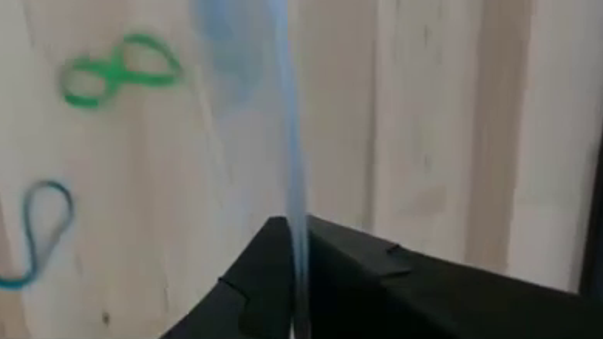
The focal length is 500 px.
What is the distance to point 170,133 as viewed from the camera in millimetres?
275

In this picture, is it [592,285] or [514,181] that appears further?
[592,285]

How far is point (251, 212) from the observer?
0.983 ft

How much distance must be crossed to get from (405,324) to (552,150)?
0.295 m

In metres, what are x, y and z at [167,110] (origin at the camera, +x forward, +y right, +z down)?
(0.271, -0.075, -0.033)

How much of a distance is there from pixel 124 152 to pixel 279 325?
0.233 meters

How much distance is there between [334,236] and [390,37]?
212 mm

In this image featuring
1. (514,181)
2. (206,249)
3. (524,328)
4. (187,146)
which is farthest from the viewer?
(514,181)

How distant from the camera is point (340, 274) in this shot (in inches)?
3.07

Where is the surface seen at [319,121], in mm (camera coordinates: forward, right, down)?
(289, 9, -28)

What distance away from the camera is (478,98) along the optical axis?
303 mm

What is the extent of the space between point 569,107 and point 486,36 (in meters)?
0.071

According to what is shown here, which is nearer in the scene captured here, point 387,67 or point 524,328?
point 524,328

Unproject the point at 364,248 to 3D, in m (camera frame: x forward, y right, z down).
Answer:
(0.086, 0.010, 0.013)

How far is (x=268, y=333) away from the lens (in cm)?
6.1

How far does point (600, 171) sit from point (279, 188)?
200mm

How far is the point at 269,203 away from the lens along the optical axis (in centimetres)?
30.0

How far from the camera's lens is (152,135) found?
0.898 feet

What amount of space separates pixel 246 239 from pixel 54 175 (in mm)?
118

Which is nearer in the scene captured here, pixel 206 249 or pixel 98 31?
pixel 98 31

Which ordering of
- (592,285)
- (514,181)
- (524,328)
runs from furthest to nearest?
(592,285) > (514,181) > (524,328)

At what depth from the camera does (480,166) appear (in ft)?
1.041

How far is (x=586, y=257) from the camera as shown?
1.153 ft
